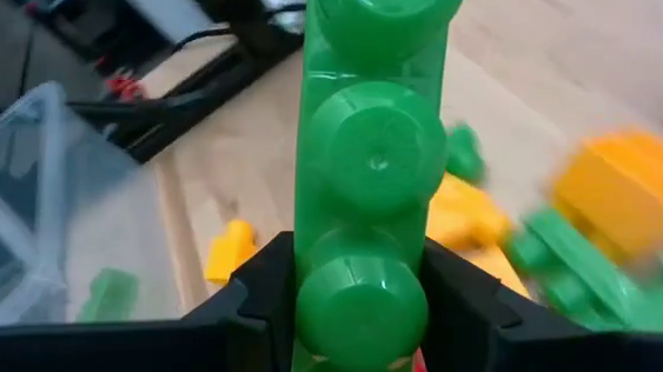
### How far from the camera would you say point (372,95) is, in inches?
Around 2.9 inches

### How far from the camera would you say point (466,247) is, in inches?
Around 10.5 inches

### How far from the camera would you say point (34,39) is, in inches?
Around 121.0 inches

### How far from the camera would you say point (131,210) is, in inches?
Around 15.0 inches

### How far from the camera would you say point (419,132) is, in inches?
Around 2.8 inches

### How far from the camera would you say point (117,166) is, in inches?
Around 15.9 inches

